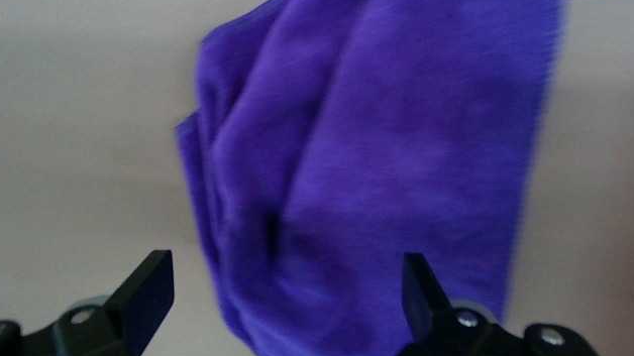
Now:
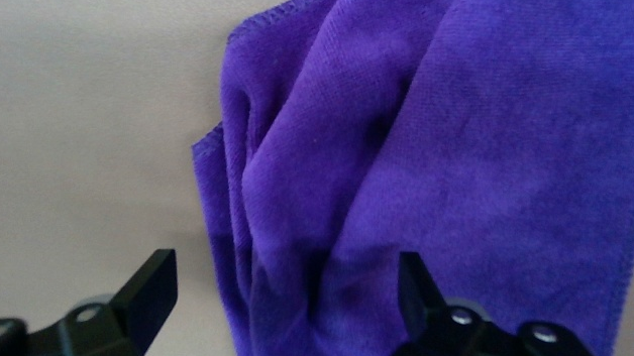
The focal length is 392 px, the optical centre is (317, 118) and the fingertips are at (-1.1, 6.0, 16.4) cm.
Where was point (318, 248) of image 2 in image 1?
[274, 204]
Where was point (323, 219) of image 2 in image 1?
[276, 181]
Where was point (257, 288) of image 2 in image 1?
[229, 239]
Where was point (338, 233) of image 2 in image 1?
[289, 191]
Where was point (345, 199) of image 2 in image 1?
[292, 165]
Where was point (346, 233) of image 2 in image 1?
[295, 191]
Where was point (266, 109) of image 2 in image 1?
[229, 97]
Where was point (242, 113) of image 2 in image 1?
[211, 101]
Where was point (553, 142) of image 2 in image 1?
[449, 119]
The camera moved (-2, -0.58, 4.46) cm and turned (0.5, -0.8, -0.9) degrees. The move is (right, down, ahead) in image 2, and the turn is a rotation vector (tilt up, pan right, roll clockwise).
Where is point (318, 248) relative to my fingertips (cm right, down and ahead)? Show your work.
Same point in image 1: (274, 204)
Lens distortion: small
Corrected for the turn = (274, 204) rotated by (-0.5, 0.8, 0.9) degrees = (278, 207)
Disparity in y = 207 - 248 = -41 px
Pixels from centre = 207 - 118 = 89 px
Depth = (focal length · move down - pixels from centre · move ahead) / disparity = (392 · (-0.58) - 89 · 4.46) / (-41) = (-227.36 - 396.94) / (-41) = -624.3 / (-41) = 15.2 cm
Right of the camera = (x - centre x) · depth / focal length = (318 - 317) · 15.2 / 392 = 0.0 cm
Down from the camera = (y - centre y) · depth / focal length = (248 - 118) · 15.2 / 392 = 5.0 cm
Offset = (right, down, depth) - fingertips = (0.0, 5.0, 15.2) - (-1.1, 6.0, 16.4) = (1.1, -1.0, -1.2) cm
Between the fingers? maybe
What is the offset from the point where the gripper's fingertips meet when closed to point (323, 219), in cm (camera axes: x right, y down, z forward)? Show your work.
Same point in image 1: (276, 181)
Lens distortion: small
Corrected for the turn = (276, 181) rotated by (-0.5, 0.8, 0.9) degrees = (280, 184)
Disparity in x = 280 - 323 = -43 px
Pixels from centre = 280 - 317 = -37 px
Depth = (focal length · move right - pixels from centre · move ahead) / disparity = (392 · (-2) - (-37) · 4.46) / (-43) = (-784 - (-165.02)) / (-43) = -618.98 / (-43) = 14.4 cm
Right of the camera = (x - centre x) · depth / focal length = (323 - 317) · 14.4 / 392 = 0.2 cm
Down from the camera = (y - centre y) · depth / focal length = (219 - 118) · 14.4 / 392 = 3.7 cm
Offset = (right, down, depth) - fingertips = (0.2, 3.7, 14.4) - (-1.1, 6.0, 16.4) = (1.3, -2.3, -2.0) cm
Between the fingers? no
